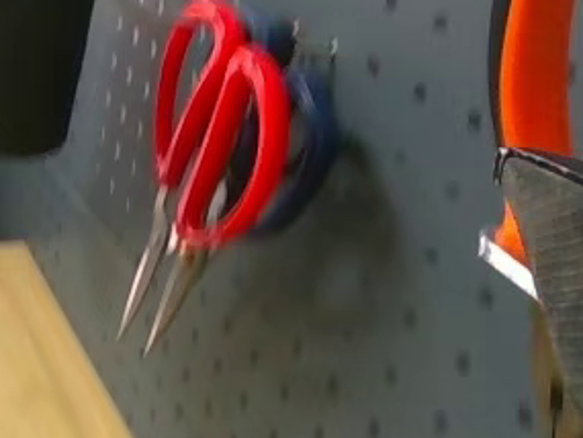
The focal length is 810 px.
The camera is separated from the spot at pixel x=238, y=258 by 36.3 cm.
The camera is separated from the spot at pixel x=127, y=13 by 43.6 cm.
Comparing the spot at pixel x=416, y=11 and the spot at pixel x=170, y=84, the more distant object is the spot at pixel x=170, y=84.
In this image, the depth of the spot at pixel x=508, y=359 is roughly 25.5 cm.
The distance from the camera to the spot at pixel x=567, y=273 is 9.7 cm.
The spot at pixel x=473, y=195 sits 25.4 cm from the camera.
